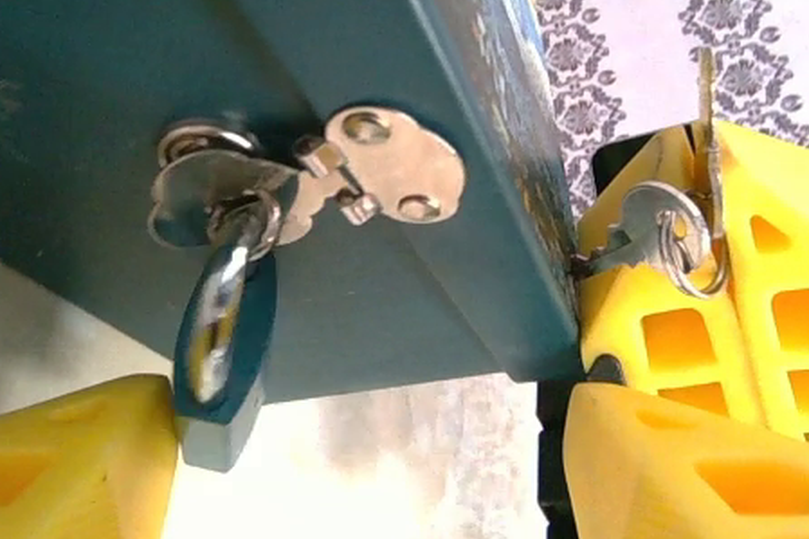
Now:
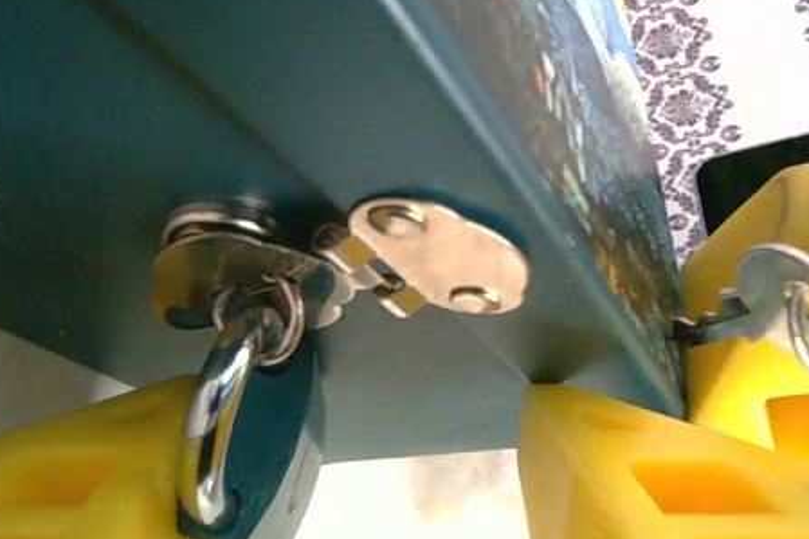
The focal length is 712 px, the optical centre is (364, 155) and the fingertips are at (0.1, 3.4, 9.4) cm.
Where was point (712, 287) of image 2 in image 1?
[601, 231]
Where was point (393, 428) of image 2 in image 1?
[327, 358]
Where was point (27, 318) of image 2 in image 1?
[10, 236]
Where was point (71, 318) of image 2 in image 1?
[53, 236]
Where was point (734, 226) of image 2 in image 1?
[620, 181]
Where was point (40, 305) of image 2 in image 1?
[26, 222]
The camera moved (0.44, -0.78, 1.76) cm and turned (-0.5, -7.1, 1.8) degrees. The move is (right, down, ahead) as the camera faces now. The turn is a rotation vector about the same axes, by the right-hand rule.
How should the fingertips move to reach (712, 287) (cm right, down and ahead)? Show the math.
Same point in image 1: (601, 231)
Lens distortion: small
With the camera's turn undone = (601, 231) rotated by (0.5, 7.1, -1.8) degrees = (706, 219)
Disparity in y = 219 - 287 = -68 px
Pixels from centre = 219 - 155 = 64 px
Depth = (focal length · move down - pixels from centre · move ahead) / disparity = (712 · (-0.78) - 64 · 1.76) / (-68) = (-555.36 - 112.64) / (-68) = -668 / (-68) = 9.8 cm
Right of the camera = (x - centre x) · depth / focal length = (712 - 364) · 9.8 / 712 = 4.8 cm
Down from the camera = (y - centre y) · depth / focal length = (287 - 155) · 9.8 / 712 = 1.8 cm
Offset = (right, down, depth) - fingertips = (4.8, 1.8, 9.8) - (0.1, 3.4, 9.4) = (4.7, -1.6, 0.4) cm
Is that point where the fingertips would close? maybe
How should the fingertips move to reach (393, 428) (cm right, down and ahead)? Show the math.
Same point in image 1: (327, 358)
Lens distortion: small
With the camera's turn undone = (327, 358) rotated by (0.5, 7.1, -1.8) degrees = (422, 351)
Disparity in y = 351 - 428 = -77 px
Pixels from centre = 351 - 155 = 196 px
Depth = (focal length · move down - pixels from centre · move ahead) / disparity = (712 · (-0.78) - 196 · 1.76) / (-77) = (-555.36 - 344.96) / (-77) = -900.32 / (-77) = 11.7 cm
Right of the camera = (x - centre x) · depth / focal length = (393 - 364) · 11.7 / 712 = 0.5 cm
Down from the camera = (y - centre y) · depth / focal length = (428 - 155) · 11.7 / 712 = 4.5 cm
Offset = (right, down, depth) - fingertips = (0.5, 4.5, 11.7) - (0.1, 3.4, 9.4) = (0.4, 1.1, 2.3) cm
Is that point where the fingertips would close? no
